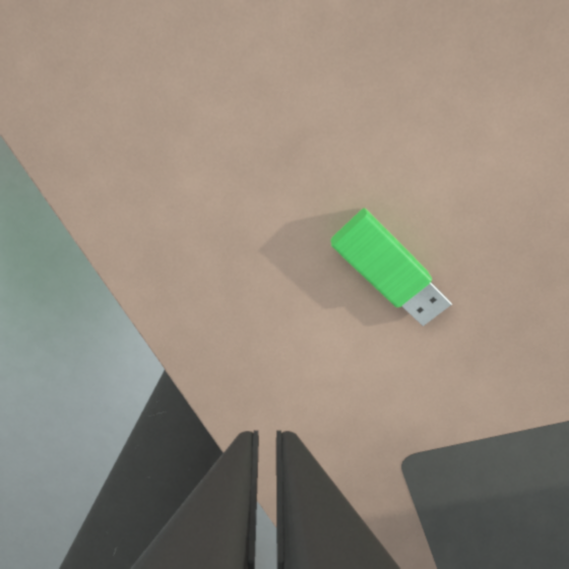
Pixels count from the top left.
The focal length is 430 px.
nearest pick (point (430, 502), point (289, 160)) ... point (289, 160)
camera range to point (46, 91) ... 0.126 metres
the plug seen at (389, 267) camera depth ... 0.133 metres
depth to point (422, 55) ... 0.115 metres
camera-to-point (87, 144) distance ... 0.132 metres
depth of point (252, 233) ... 0.140 metres
